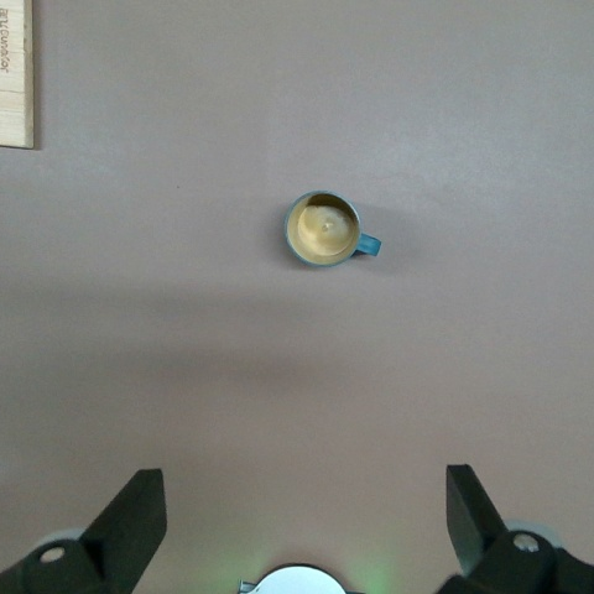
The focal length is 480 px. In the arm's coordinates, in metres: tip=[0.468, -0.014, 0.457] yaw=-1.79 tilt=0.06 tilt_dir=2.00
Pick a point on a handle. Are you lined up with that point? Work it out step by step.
Handle: at (368, 246)
Where the gripper would land: (345, 290)
Offset right in the image ≈ 0.029 m
Offset up in the image ≈ 0.059 m
Image right, in the arm's axes = (cos(yaw), sin(yaw)) = (cos(-1.79), sin(-1.79)) = (-0.217, -0.976)
Image up, in the arm's axes = (-sin(yaw), cos(yaw)) = (0.976, -0.217)
Move = offset right * image right + offset up * image up = 0.029 * (-0.217, -0.976) + 0.059 * (0.976, -0.217) = (0.051, -0.041) m
Goal = tip + move = (0.468, -0.014) + (0.051, -0.041) = (0.519, -0.055) m
Distance to move = sqrt(0.051^2 + (-0.041)^2) = 0.065 m
Lined up (within 0.02 m)? 0.065 >= 0.02, so no
